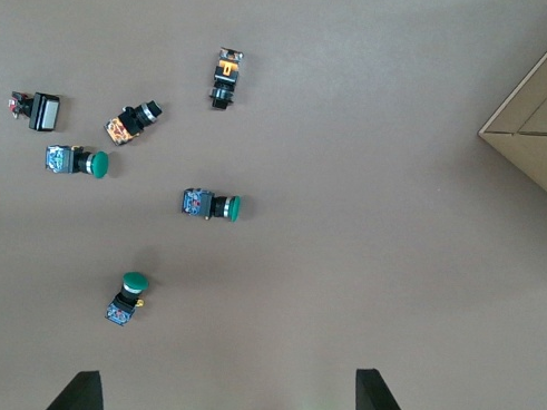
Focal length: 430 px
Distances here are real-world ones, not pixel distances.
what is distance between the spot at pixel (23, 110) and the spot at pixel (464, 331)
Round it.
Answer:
72 centimetres
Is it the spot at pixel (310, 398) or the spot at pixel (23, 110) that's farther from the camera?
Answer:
the spot at pixel (310, 398)
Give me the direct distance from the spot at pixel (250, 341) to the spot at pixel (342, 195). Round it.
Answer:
27 centimetres
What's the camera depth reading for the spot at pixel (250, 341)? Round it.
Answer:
67 centimetres
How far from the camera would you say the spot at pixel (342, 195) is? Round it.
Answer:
63 centimetres
